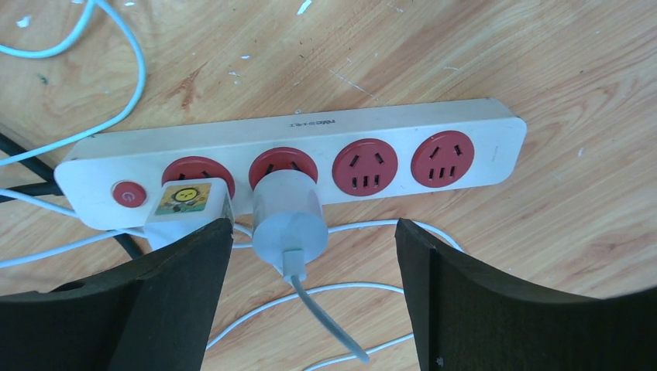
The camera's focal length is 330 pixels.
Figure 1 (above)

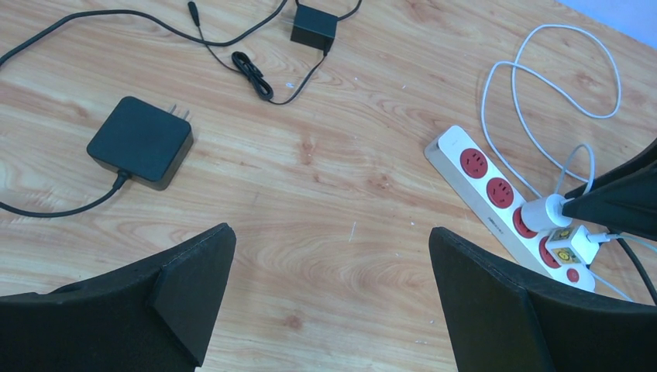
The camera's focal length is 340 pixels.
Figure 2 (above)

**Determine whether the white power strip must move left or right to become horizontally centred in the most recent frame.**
left

